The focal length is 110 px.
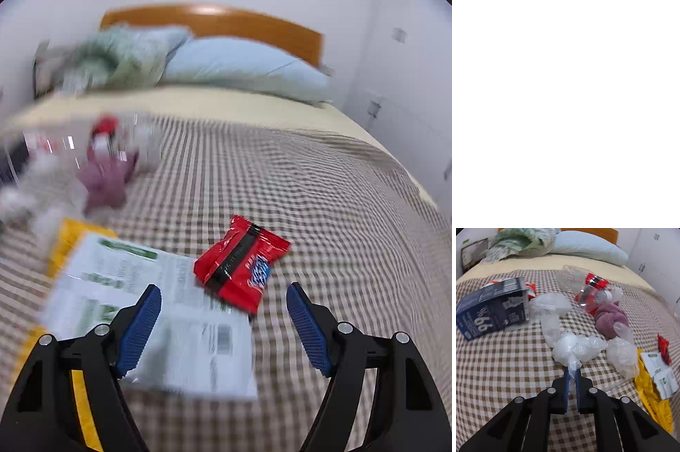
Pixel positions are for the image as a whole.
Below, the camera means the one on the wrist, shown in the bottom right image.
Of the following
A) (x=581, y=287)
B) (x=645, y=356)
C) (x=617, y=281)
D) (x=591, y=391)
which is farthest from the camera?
(x=617, y=281)

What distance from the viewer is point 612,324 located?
18.1 cm

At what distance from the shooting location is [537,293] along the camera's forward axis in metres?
0.238

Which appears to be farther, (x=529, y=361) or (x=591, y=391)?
(x=529, y=361)

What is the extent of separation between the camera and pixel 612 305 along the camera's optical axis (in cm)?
19.6

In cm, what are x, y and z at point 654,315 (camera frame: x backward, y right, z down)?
(-34.0, 37.6, -11.4)

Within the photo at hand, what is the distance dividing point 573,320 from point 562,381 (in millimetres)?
138

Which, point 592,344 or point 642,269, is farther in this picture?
point 642,269

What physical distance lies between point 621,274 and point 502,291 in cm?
85.8

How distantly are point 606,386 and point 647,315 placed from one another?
344 mm

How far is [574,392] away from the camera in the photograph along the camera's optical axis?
119mm

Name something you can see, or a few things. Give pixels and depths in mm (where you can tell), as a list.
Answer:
- purple cloth (610,317): 185 mm
- wrapper (663,346)
- checked bedspread (495,374): 111 mm
- crumpled clear plastic bag (578,348)
- dark blue carton (492,312): 116 mm
- red label (597,281): 210 mm

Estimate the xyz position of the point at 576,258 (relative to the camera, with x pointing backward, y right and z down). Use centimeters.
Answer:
(-67.1, 5.9, -66.7)

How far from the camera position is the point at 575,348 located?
132 mm

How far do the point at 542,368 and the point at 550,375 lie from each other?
15mm

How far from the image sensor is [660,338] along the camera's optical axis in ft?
0.787

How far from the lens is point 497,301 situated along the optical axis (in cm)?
11.0

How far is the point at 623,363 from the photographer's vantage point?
0.469ft
